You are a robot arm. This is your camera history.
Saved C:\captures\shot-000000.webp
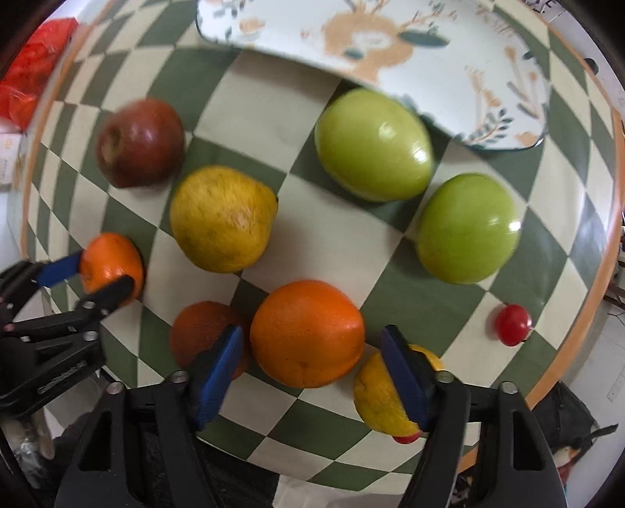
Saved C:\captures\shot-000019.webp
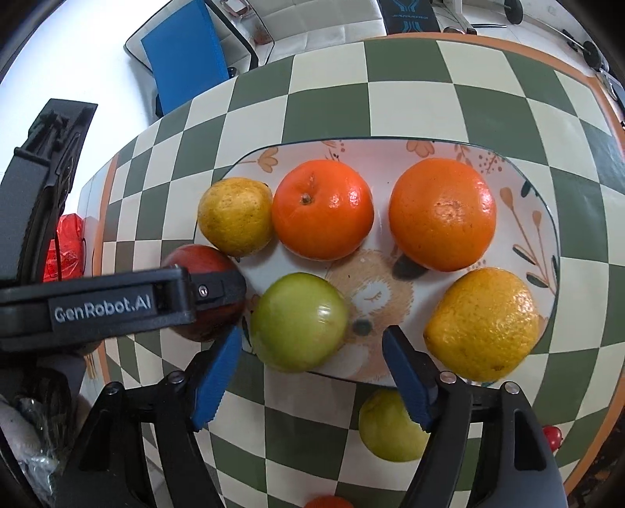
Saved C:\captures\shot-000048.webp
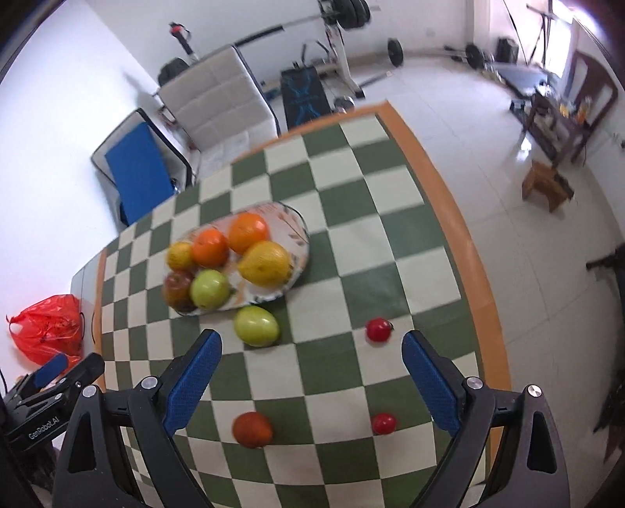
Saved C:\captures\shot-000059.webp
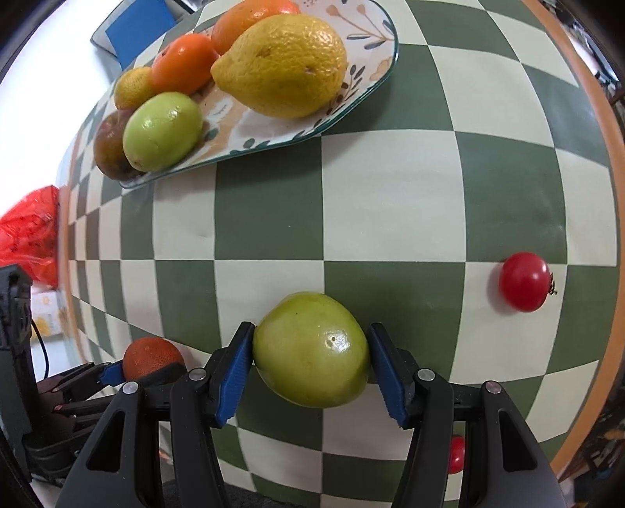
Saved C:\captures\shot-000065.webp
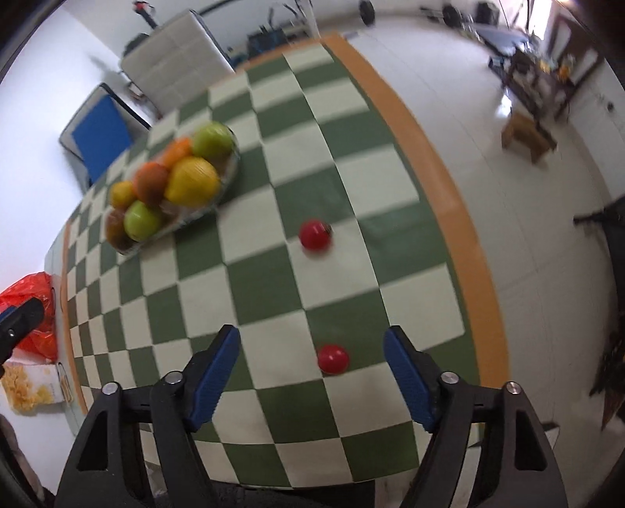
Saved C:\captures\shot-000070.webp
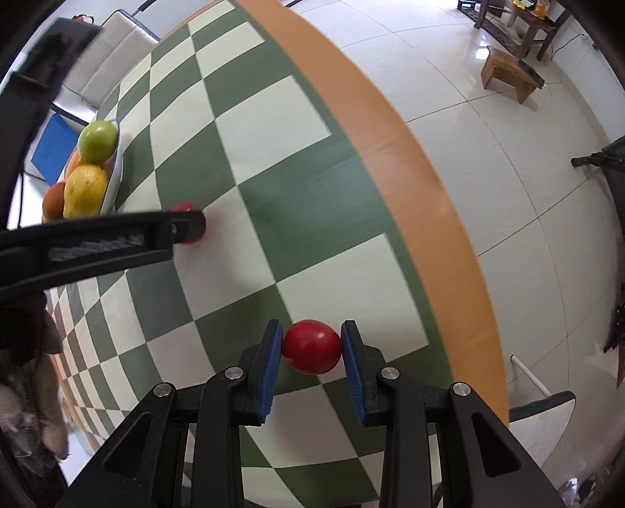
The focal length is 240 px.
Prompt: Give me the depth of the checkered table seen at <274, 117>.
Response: Roughly 156mm

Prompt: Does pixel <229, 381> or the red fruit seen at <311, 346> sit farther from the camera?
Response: The red fruit seen at <311, 346>

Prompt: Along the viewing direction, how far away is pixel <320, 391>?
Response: Roughly 148mm

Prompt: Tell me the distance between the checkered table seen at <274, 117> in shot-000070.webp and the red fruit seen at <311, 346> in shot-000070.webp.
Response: Roughly 159mm

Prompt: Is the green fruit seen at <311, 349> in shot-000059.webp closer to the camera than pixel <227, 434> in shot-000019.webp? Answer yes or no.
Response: Yes

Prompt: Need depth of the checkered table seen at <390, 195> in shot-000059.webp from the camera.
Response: Roughly 120mm

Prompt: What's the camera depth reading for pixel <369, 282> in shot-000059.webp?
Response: Roughly 128mm

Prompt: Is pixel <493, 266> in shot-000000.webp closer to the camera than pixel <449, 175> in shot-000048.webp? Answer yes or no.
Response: Yes

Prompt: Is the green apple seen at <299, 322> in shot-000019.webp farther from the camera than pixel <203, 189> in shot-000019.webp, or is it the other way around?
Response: Pixel <203, 189> in shot-000019.webp

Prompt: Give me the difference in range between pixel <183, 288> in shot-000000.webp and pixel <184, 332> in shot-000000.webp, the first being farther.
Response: Roughly 43mm

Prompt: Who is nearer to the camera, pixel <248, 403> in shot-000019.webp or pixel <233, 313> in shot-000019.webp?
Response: Pixel <233, 313> in shot-000019.webp

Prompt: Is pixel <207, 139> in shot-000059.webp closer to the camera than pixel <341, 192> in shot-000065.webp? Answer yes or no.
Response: Yes

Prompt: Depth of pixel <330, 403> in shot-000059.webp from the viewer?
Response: Roughly 88mm

